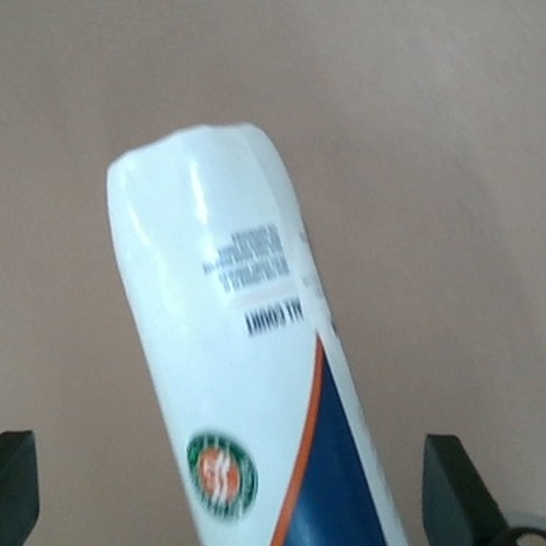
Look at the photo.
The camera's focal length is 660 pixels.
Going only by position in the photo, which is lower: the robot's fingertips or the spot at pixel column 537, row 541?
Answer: the spot at pixel column 537, row 541
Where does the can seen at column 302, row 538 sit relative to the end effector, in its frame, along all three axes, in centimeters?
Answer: right 2.1 cm, then down 4.7 cm, then forward 4.9 cm
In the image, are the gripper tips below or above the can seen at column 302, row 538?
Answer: above
